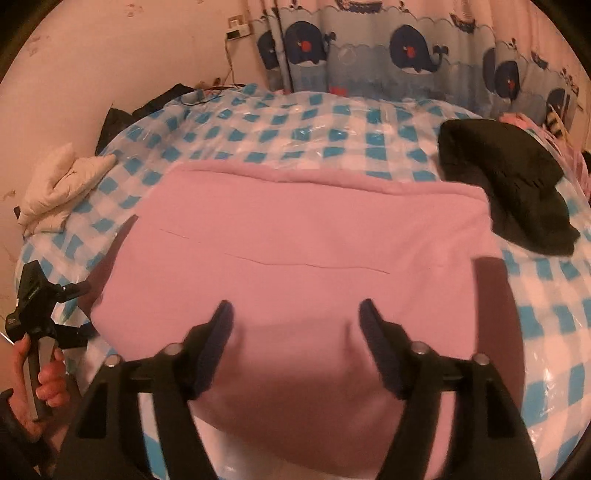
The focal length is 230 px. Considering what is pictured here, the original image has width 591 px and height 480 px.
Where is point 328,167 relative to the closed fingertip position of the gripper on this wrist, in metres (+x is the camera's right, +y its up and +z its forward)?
(0.068, 0.210, 0.368)

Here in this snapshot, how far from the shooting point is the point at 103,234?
0.390m

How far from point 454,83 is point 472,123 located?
1.779ft

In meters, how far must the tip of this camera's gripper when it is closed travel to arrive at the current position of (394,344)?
0.063

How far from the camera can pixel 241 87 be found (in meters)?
0.822

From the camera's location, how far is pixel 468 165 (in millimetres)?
343

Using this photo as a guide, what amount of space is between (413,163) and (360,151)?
0.140 m

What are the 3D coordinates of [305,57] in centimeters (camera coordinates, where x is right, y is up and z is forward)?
(3.2, 79.0, 72.2)

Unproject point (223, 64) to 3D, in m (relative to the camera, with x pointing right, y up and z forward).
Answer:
(-0.406, 0.977, 0.894)

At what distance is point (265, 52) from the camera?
0.761m

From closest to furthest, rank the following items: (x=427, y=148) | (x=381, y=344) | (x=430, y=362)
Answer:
1. (x=430, y=362)
2. (x=381, y=344)
3. (x=427, y=148)

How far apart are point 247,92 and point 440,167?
0.769 m

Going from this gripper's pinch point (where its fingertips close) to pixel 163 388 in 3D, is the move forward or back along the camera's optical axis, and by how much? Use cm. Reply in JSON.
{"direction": "back", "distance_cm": 7.7}

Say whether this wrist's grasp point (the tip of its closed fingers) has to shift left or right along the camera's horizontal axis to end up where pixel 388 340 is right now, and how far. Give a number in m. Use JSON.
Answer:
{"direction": "right", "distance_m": 0.036}

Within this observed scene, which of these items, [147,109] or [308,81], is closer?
[147,109]

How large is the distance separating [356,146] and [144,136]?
0.685 metres

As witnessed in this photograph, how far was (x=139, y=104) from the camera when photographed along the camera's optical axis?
690 millimetres

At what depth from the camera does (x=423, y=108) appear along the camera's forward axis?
0.551 meters

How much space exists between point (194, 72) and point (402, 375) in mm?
1477

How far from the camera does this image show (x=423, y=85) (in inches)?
26.13

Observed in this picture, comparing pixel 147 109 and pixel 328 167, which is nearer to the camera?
pixel 328 167

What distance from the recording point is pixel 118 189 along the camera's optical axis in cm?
49.1

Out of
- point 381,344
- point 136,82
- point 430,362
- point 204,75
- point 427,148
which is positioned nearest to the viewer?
point 430,362

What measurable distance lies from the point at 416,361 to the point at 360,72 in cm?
101.2

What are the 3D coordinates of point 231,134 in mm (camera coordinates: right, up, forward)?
(-216, 349, 647)

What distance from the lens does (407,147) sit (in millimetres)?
508

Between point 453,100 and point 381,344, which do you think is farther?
point 453,100
